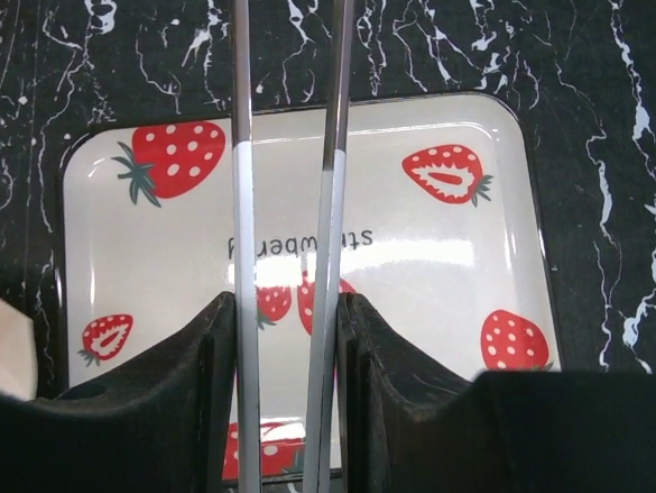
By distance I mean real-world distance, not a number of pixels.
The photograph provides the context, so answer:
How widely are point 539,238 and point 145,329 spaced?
0.30 metres

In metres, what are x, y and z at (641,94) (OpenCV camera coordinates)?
(0.246, -0.119, 0.384)

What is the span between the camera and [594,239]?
36.7cm

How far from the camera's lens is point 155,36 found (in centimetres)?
38.5

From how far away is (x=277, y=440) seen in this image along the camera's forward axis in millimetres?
341

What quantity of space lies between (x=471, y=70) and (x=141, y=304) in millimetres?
310

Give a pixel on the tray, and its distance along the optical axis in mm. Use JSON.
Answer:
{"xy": [467, 253], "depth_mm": 363}

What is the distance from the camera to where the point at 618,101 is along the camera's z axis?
383mm

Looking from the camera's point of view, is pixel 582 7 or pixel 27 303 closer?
pixel 27 303

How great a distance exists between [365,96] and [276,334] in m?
0.20

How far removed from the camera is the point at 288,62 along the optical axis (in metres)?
0.38

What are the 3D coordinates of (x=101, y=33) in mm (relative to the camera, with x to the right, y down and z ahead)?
(-183, -172, 385)

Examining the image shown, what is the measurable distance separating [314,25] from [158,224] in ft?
0.66

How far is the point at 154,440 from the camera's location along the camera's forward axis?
6.1 centimetres

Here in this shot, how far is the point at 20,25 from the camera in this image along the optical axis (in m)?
0.39

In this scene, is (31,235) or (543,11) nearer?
(31,235)

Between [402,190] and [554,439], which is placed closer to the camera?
[554,439]

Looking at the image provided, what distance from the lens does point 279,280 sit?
0.36m
